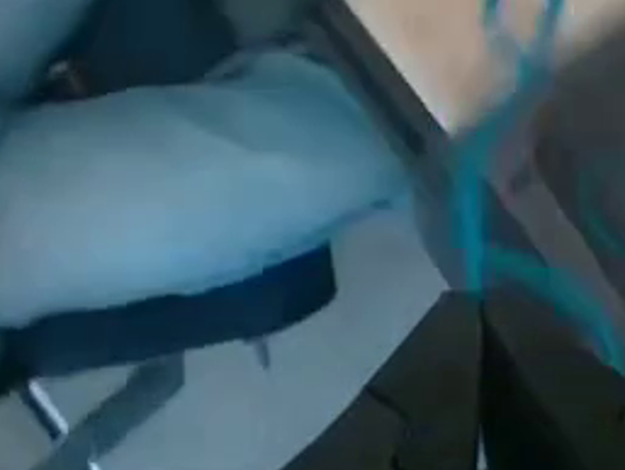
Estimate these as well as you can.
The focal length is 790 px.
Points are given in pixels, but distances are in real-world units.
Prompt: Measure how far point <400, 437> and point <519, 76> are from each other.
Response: 21.7 cm.

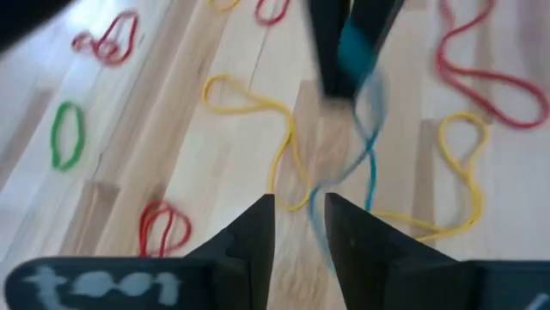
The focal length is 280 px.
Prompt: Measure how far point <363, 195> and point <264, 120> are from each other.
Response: 9.4 cm.

